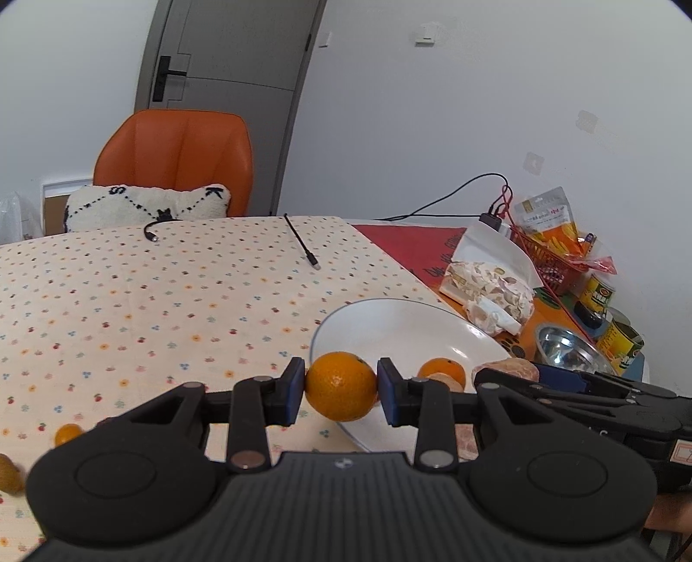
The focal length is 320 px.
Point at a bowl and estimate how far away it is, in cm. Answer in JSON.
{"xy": [561, 348], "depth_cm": 34.0}
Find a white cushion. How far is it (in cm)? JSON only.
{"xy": [92, 207], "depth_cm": 59.9}
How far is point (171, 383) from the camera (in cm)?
21.6
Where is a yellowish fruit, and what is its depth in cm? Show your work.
Pixel: (340, 381)
Edges: (322, 414), (360, 358)
Span in pixels = sqrt((360 - 322)^2 + (414 - 358)^2) = 68 px
Physical span ≈ 3.1 cm
Depth = focal length * physical span / span in pixels = 320 * 3.1 / 68 = 14.6 cm
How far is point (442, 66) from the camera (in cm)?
85.9
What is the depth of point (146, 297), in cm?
28.9
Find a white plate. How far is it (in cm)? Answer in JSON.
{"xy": [409, 332], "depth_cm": 31.9}
